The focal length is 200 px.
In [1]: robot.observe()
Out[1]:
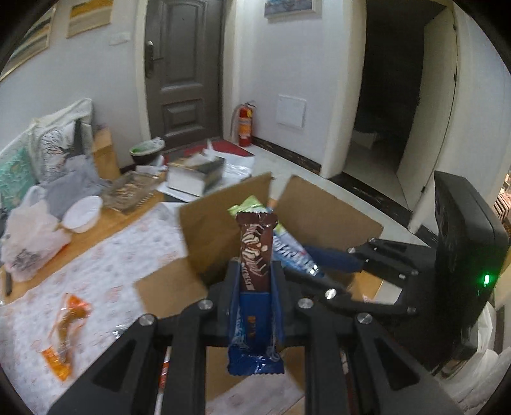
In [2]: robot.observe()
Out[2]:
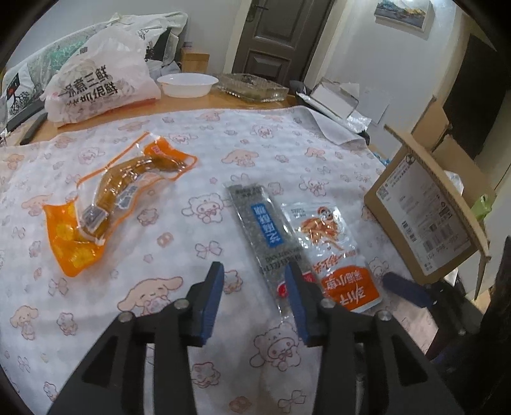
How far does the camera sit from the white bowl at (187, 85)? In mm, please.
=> Maybe 314 mm.
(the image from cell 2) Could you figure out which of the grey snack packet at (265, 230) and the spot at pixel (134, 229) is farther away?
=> The more distant is the grey snack packet at (265, 230).
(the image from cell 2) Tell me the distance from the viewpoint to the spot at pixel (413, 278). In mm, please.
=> The depth is 181 mm.
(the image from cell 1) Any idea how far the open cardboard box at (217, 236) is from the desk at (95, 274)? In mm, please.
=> 310 mm or so.
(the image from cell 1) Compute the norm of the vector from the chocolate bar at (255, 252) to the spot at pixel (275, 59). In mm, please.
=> Just about 1960 mm.
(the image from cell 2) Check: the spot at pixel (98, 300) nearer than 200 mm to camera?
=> Yes
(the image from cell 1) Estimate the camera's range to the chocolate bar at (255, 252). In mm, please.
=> 127 mm or so.
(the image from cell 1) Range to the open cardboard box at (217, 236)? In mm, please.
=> Roughly 247 mm from the viewpoint.
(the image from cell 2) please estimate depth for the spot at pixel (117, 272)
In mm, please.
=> Approximately 114 mm.
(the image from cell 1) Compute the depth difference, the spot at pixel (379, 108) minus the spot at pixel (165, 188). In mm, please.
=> My estimate is 1661 mm.
